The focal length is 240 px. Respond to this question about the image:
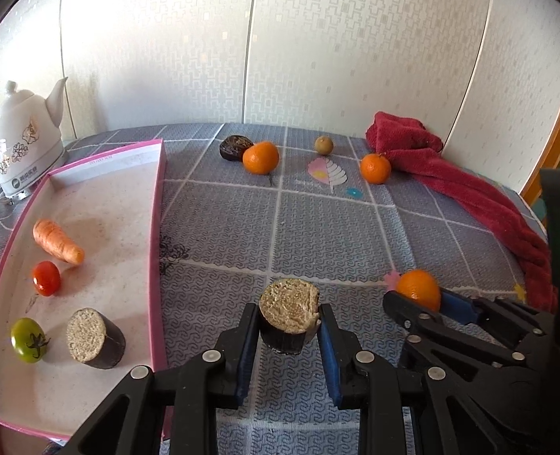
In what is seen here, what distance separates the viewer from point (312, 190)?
0.834 ft

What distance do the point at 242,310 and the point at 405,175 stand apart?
11.72 inches

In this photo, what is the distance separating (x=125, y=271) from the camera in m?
0.16

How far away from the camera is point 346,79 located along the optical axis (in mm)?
322

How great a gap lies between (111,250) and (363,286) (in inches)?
8.30

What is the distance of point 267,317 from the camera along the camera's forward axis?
10.0 cm

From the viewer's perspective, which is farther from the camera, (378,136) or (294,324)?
(378,136)

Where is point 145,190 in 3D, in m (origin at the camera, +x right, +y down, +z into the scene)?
(-0.145, -0.042, 0.229)

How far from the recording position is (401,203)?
0.26m

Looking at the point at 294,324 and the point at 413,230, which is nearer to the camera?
the point at 294,324

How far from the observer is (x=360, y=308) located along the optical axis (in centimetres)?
15.9

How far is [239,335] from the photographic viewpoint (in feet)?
0.28

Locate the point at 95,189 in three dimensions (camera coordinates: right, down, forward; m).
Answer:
(-0.222, -0.051, 0.226)

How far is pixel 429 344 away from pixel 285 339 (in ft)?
0.22

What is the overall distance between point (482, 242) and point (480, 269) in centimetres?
6.0

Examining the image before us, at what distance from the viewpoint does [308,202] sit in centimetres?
23.9

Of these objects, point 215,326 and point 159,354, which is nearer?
point 159,354

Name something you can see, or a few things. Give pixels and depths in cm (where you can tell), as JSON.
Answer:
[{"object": "green tomato", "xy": [28, 340]}, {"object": "carrot", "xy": [57, 242]}, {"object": "kiwi", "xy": [323, 145], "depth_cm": 30.5}, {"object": "dark fruit", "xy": [232, 146], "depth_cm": 27.0}, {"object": "pink tray", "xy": [153, 248], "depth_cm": 15.0}, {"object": "white kettle", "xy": [22, 150]}]
